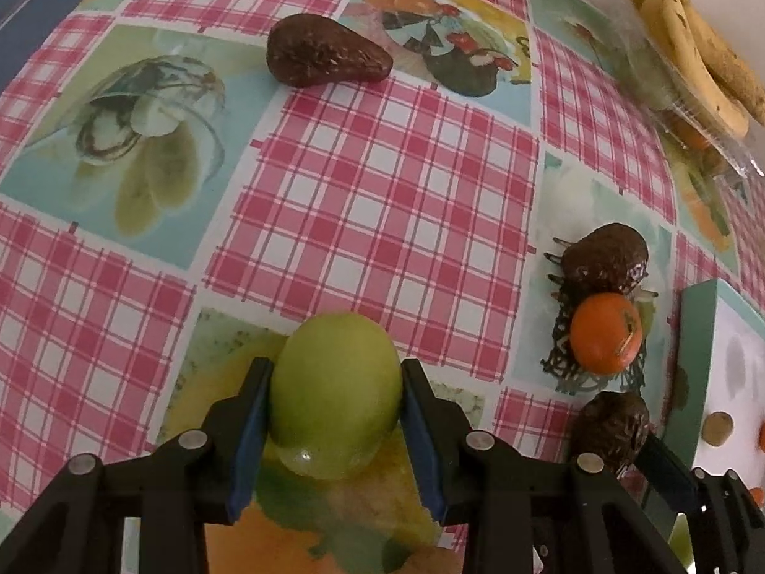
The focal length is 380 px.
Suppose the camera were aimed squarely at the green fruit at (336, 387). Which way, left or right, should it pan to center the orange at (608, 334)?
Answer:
right
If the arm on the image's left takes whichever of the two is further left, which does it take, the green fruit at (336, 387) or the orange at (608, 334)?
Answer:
the green fruit
